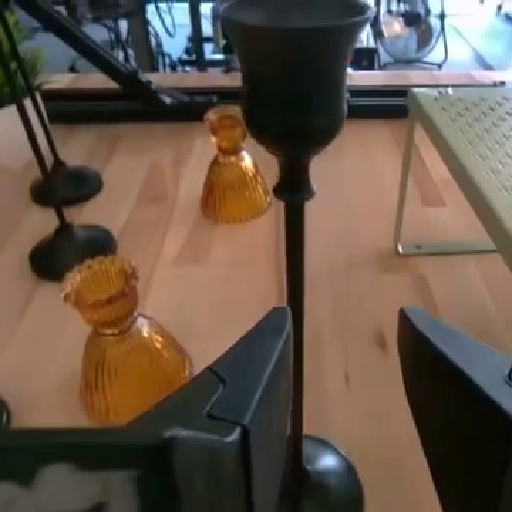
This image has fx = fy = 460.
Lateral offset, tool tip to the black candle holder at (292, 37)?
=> 0.014 m to the left
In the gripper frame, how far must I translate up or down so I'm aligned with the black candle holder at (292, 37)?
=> 0.063 m up
